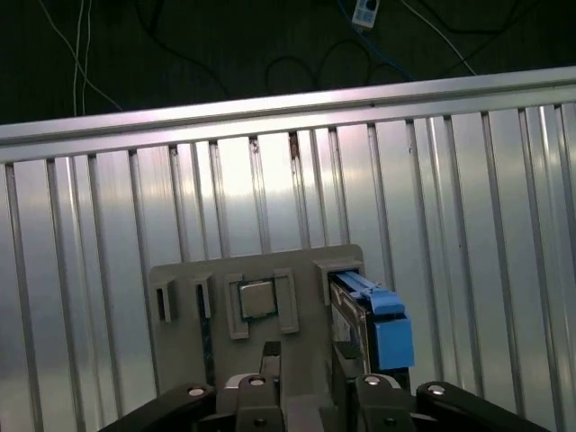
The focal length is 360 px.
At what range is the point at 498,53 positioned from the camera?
1.236 metres

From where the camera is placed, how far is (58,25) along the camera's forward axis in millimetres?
1180

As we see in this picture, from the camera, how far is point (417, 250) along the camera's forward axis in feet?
1.185

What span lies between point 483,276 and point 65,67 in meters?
1.367

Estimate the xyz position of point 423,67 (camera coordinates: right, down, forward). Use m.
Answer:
(0.474, -0.528, 1.223)

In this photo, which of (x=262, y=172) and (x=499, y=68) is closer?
(x=262, y=172)

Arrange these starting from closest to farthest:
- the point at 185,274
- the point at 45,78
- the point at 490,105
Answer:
the point at 185,274, the point at 490,105, the point at 45,78

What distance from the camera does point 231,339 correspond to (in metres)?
0.344

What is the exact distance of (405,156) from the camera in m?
0.363

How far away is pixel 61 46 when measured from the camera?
1179 mm

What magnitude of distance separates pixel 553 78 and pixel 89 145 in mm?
475

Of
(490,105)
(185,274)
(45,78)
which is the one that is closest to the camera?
(185,274)

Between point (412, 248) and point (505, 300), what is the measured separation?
113 millimetres

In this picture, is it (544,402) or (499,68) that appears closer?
(544,402)

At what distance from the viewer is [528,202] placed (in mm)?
368

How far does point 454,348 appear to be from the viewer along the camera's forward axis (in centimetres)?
36.1

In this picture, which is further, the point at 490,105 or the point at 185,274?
the point at 490,105

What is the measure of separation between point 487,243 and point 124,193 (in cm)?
37.0

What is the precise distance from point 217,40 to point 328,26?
37.9 centimetres

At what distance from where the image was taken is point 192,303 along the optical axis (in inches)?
13.44

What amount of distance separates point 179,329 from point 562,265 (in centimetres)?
39.5

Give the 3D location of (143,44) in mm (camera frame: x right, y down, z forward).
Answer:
(-475, -586, 1181)

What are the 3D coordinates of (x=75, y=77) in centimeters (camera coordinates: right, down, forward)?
(-70.3, -47.5, 117.9)
